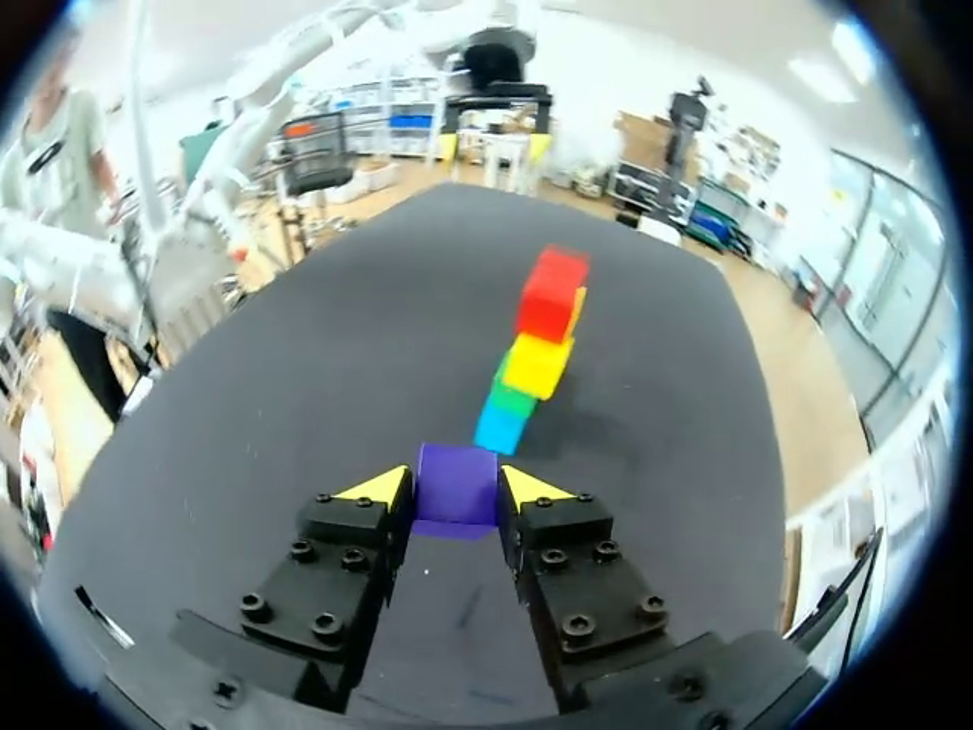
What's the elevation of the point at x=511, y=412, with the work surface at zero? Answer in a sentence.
The point at x=511, y=412 is 39 millimeters above the work surface.

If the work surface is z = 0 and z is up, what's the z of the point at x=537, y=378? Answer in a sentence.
Relative to the work surface, the height of the point at x=537, y=378 is 73 millimeters.

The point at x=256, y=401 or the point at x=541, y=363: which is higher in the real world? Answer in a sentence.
Of the point at x=256, y=401 and the point at x=541, y=363, the point at x=541, y=363 is higher.

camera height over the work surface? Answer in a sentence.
The lens's height over the work surface is 215 millimeters.

